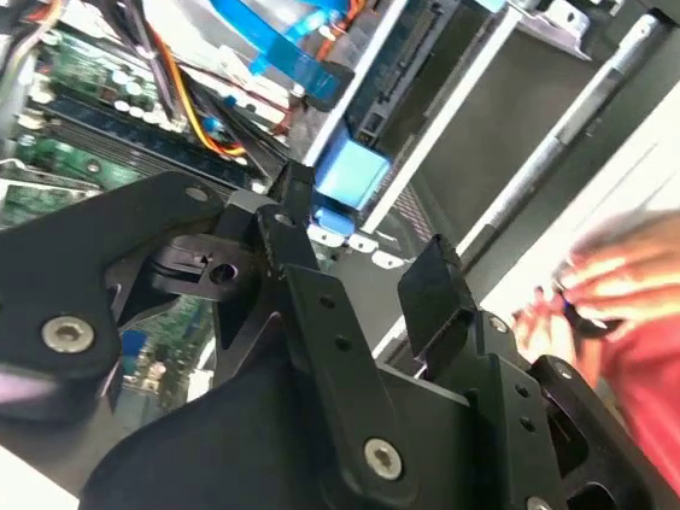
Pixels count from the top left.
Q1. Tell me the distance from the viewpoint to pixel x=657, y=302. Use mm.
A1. 408 millimetres

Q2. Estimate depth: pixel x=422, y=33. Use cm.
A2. 17.9 centimetres

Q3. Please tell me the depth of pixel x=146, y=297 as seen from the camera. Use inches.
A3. 3.8 inches

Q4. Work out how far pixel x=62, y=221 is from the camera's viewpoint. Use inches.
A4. 3.1 inches

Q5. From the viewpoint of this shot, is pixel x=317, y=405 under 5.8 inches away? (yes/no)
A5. yes

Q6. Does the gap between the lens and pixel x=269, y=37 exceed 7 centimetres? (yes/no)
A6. yes

